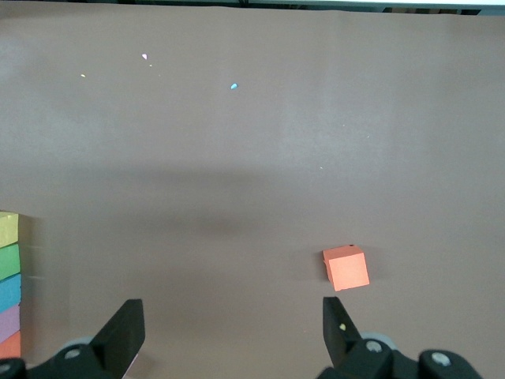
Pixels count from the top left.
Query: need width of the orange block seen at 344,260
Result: 7cm
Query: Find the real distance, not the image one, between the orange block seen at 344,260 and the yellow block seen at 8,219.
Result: 65cm
